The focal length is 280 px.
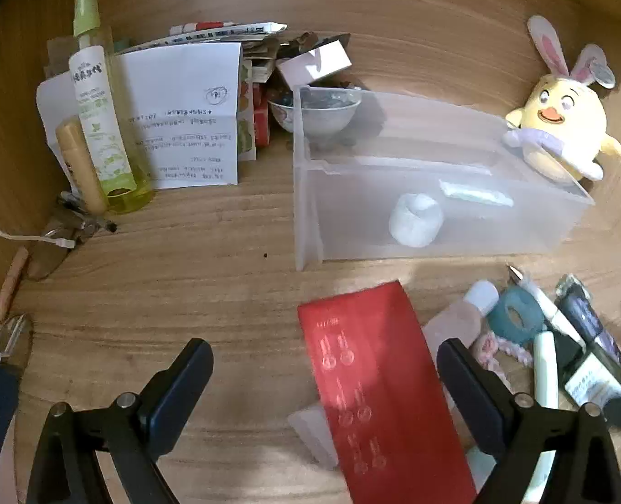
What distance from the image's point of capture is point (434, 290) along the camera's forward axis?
0.18 meters

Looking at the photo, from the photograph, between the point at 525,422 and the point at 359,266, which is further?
the point at 359,266

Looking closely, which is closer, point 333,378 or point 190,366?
point 190,366

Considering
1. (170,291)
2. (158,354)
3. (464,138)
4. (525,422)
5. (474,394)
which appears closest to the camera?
(525,422)

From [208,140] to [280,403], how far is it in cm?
21.0

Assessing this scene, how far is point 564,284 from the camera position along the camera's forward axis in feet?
0.55

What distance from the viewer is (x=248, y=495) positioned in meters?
0.09

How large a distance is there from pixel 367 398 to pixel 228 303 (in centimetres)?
10.0

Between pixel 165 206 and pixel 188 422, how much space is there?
0.19 metres

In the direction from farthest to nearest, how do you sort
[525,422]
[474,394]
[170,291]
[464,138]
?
[464,138] → [170,291] → [474,394] → [525,422]

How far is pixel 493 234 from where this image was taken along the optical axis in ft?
0.58

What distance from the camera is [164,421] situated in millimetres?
62

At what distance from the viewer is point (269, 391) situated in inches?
5.14

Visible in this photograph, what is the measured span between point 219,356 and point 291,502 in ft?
0.29

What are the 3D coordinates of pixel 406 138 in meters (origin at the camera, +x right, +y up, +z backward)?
(0.104, 0.125, -0.278)

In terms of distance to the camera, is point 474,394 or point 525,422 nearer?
point 525,422

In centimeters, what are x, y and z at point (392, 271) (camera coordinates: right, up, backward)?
(5.6, -1.3, -18.7)

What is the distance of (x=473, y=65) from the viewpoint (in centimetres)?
29.9

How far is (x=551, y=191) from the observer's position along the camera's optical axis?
0.14m

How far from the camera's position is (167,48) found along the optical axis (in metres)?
0.15

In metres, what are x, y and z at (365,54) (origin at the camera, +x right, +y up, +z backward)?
(0.069, 0.262, -0.298)

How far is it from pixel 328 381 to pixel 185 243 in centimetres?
14.9

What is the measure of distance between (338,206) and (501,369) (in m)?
0.14
